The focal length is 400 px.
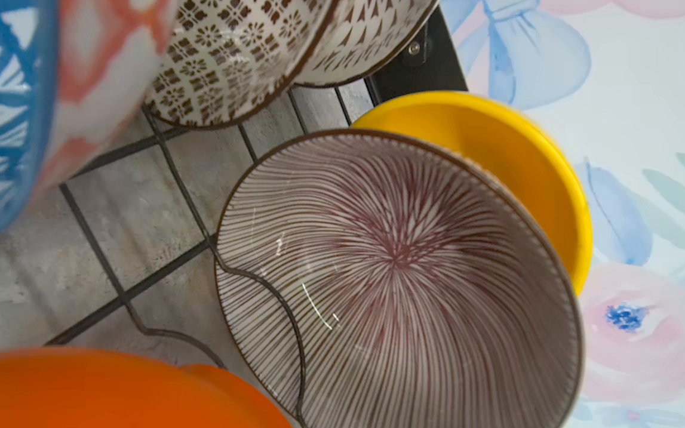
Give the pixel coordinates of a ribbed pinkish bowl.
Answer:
(399, 298)

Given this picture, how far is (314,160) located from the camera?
129 millimetres

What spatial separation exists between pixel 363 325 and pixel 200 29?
13.0 cm

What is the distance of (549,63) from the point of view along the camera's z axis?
300mm

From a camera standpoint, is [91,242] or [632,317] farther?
[632,317]

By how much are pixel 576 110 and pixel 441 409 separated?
23.8cm

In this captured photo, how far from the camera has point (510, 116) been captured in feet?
0.502

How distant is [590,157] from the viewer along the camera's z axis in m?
0.316

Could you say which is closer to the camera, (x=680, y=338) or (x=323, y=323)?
(x=323, y=323)

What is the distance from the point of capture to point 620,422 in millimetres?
406

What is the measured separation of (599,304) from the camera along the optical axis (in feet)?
1.186

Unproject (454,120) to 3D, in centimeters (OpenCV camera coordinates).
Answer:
(4.0, -3.2, 16.0)

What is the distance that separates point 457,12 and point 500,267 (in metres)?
0.227

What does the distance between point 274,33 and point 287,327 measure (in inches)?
4.21

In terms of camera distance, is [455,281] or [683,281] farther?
[683,281]

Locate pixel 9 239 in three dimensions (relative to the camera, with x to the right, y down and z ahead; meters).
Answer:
(-0.101, 0.007, 0.108)

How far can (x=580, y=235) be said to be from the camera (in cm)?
15.1

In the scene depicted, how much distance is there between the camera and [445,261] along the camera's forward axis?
0.156m
